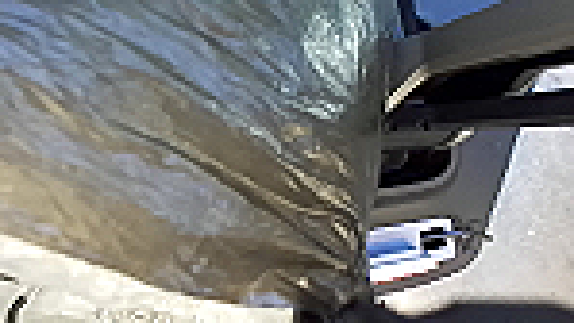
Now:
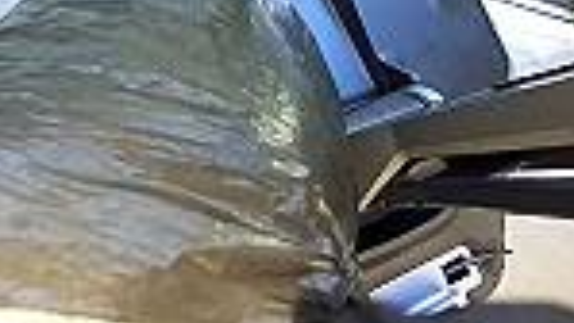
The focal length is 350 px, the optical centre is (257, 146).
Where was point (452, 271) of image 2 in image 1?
[430, 238]
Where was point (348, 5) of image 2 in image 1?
out of view
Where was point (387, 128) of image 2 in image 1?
[417, 38]
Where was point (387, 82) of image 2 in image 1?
hidden
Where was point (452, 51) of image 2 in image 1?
hidden
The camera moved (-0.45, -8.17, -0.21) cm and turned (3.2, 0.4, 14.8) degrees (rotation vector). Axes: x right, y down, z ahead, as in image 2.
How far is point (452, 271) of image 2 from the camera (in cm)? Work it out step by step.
Match in image 1: (430, 238)
Lens distortion: small
With the camera's turn undone = (430, 238) rotated by (-3.2, -0.4, -14.8) degrees = (450, 211)
Shift in y = 211 − 271 = -60 px
Pixels from centre = 211 − 146 = 65 px
Depth = (focal length × move down − pixels from centre × move ahead) / shift = (350 × (-8.17) − 65 × (-0.21)) / (-60) = (-2859.5 − (-13.65)) / (-60) = -2845.85 / (-60) = 47.4 cm
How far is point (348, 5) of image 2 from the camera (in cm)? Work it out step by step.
Match in image 1: out of view, so can't triangulate
Depth by eye ≈ 53.2 cm
